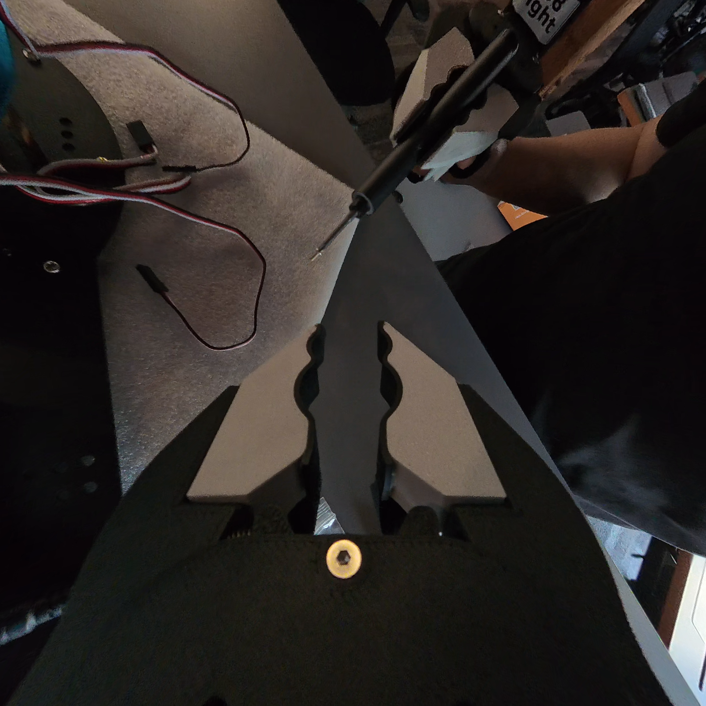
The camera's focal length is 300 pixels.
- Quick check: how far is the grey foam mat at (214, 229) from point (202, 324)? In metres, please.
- It comes to 0.054 m.
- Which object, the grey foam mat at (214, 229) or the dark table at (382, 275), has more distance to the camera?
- The dark table is the farther one.
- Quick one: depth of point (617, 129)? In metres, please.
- 0.312 m or so.
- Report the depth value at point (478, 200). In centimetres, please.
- Looks like 81.2 cm.
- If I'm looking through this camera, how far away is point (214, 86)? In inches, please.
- Estimated at 7.1 in.
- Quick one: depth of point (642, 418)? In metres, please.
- Around 0.207 m.
